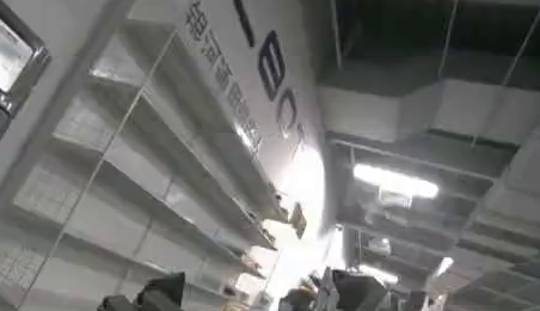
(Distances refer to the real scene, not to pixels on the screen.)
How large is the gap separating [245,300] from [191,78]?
3032 mm

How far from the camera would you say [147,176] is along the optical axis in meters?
2.391

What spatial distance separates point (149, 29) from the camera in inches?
70.49

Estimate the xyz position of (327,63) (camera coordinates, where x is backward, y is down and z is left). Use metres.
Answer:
(-5.124, -1.133, -0.713)

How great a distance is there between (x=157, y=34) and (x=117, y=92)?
1.047ft

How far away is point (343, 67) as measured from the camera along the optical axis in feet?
16.411

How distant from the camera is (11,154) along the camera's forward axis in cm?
156.2

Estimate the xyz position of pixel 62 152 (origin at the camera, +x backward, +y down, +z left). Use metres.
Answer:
(-1.696, -0.014, 0.918)

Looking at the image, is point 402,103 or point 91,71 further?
point 402,103

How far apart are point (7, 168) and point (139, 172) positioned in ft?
2.657

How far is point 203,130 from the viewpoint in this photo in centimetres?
277.8

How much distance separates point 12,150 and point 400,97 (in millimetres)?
3884

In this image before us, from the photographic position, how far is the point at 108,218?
2.189 m

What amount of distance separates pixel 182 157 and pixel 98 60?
2.583 feet

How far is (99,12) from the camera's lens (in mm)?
1808

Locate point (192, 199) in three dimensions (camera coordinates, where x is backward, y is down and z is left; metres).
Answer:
(-2.953, 0.331, 0.587)

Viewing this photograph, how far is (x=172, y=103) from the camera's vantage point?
2.377 meters

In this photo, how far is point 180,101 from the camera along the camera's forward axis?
2.435m

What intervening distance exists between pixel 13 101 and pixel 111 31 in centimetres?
131.8

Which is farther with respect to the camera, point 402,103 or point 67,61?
point 402,103
